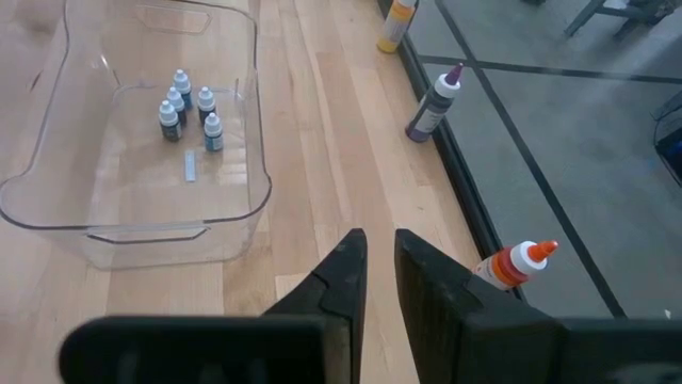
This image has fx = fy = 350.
| pixel [660, 122]-pixel [217, 29] closer to camera | pixel [217, 29] |
| camera range to pixel [617, 232] | 1.75 meters |
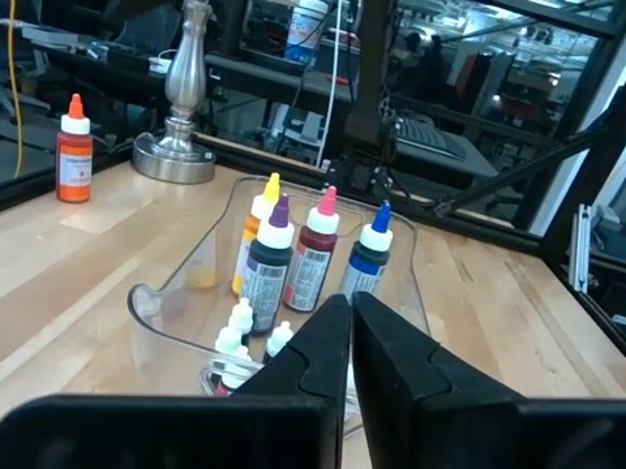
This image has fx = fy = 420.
| pixel [381, 321]-pixel [119, 185] closer to camera | pixel [381, 321] |
| camera range to pixel [192, 297] | 0.39 meters |
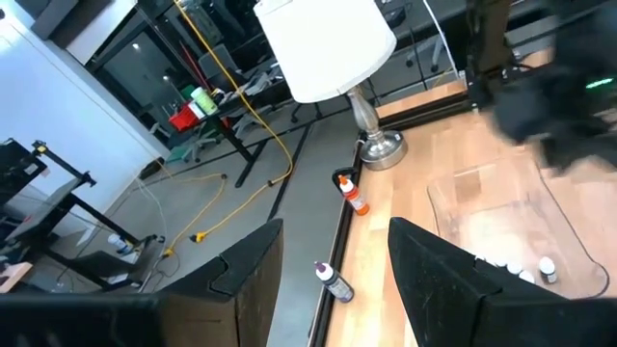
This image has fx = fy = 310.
| pixel [350, 327]-pixel [21, 202] closer to camera | pixel [350, 327] |
| camera range to pixel [109, 272] | 2.96 meters |
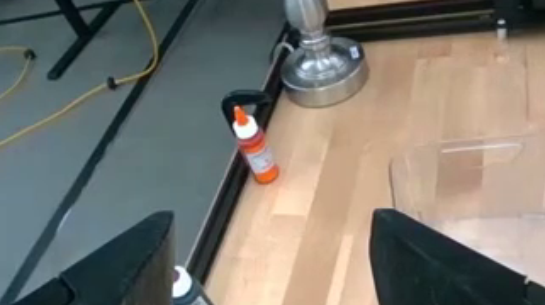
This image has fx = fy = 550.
| pixel [474, 14]-pixel [197, 207] closer to camera | pixel [474, 14] |
| camera range to pixel [85, 16] | 3.63 meters |
